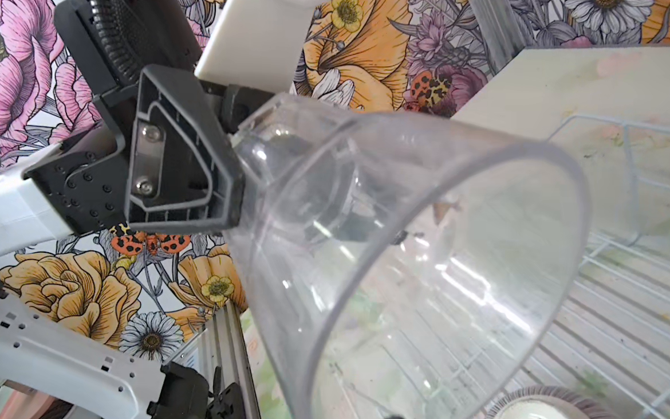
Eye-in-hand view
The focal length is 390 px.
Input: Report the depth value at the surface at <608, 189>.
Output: The range from the camera to the surface at <608, 189> is 45.3 centimetres.
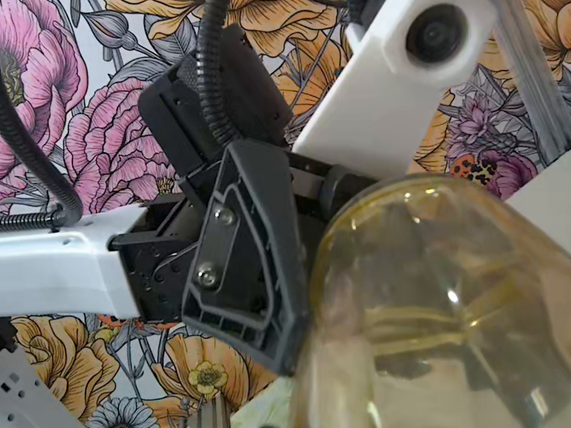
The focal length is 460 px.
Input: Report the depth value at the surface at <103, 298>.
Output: The range from the camera to the surface at <103, 298> is 29.4 centimetres.
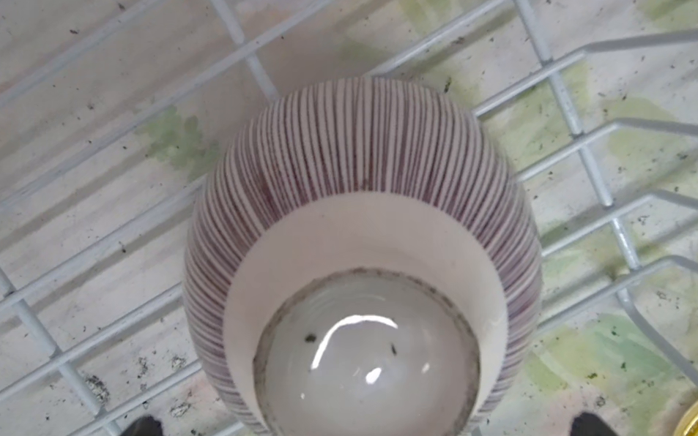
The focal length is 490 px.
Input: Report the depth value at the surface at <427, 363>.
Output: The range from the camera to the surface at <427, 363> is 11.1 centimetres.
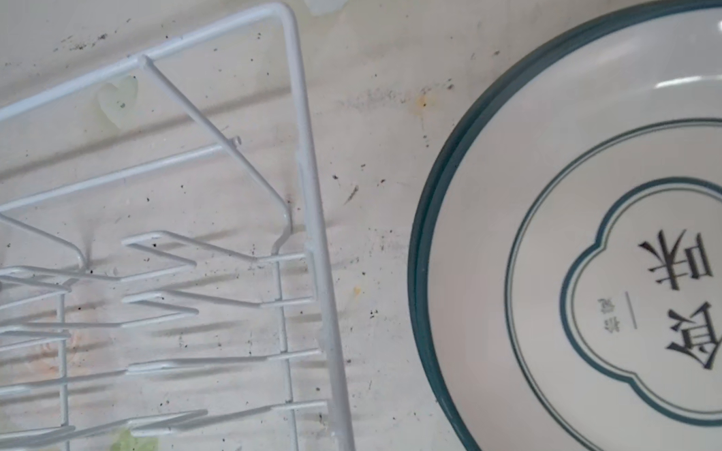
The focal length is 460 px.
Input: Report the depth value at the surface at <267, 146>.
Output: The range from the camera to the surface at <267, 146> is 28.0 centimetres.
